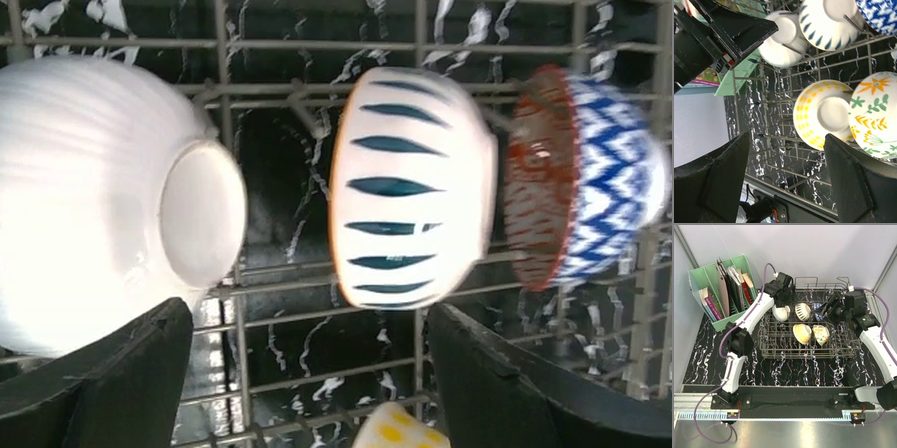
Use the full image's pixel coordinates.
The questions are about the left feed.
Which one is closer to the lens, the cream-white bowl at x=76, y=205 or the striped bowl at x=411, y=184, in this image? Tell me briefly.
the cream-white bowl
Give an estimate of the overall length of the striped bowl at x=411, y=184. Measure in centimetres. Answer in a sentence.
It comes to about 9.9 centimetres.
